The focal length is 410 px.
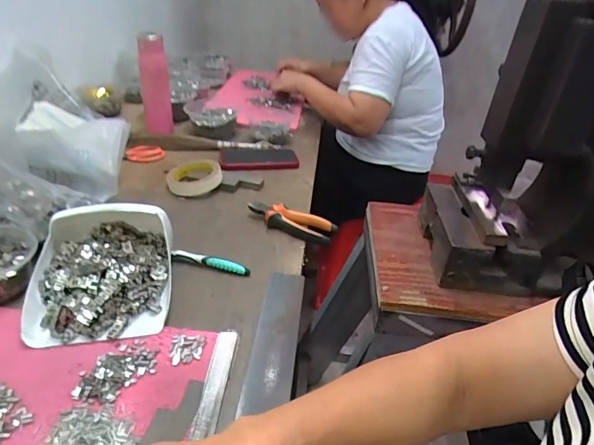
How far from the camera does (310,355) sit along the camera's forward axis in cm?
111.9

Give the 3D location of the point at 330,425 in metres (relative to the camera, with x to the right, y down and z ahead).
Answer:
(0.025, 0.151, 0.302)

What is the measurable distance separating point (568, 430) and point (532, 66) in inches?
16.92

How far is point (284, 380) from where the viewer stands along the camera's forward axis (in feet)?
1.390

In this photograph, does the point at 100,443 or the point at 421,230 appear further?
the point at 421,230

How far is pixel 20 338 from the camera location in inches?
16.89

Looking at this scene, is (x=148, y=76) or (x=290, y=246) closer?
(x=290, y=246)

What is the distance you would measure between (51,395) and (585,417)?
0.434 meters

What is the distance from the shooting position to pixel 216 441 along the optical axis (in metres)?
0.283

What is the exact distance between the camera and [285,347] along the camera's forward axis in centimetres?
45.6

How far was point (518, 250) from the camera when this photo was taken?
1.926 ft

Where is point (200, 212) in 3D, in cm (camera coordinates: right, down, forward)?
(-16.2, -1.7, 68.2)

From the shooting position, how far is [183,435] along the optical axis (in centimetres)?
36.8

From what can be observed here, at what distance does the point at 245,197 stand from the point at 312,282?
3.058 ft

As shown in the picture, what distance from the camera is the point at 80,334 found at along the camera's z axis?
17.23 inches

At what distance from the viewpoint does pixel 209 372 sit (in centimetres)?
41.6

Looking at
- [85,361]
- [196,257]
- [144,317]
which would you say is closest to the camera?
[85,361]

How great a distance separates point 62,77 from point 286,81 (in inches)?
30.34

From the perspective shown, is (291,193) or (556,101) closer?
(556,101)

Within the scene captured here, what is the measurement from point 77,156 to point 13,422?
0.452 metres

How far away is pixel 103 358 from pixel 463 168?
2.260m

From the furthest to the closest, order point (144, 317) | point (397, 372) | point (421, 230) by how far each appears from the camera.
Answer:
point (421, 230) > point (144, 317) > point (397, 372)

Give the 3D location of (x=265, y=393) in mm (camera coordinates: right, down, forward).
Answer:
(-32, 172, 408)
